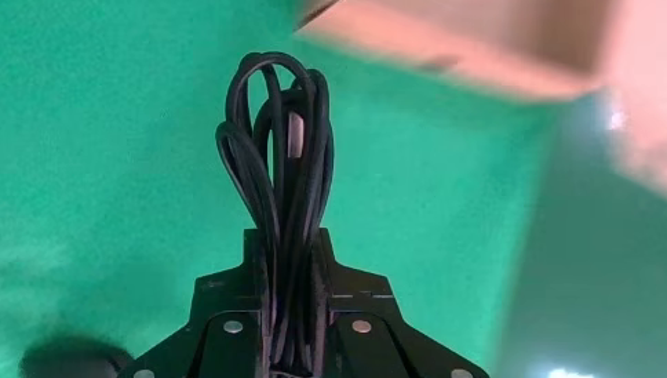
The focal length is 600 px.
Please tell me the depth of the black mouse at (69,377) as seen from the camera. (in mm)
About 310 millimetres
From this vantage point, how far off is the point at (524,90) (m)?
About 0.412 metres
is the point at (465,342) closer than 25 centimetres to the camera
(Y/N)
N
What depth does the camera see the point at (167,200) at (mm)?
About 331 millimetres
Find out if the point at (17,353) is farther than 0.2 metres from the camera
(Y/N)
Y
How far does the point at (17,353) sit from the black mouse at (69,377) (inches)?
About 1.2 inches
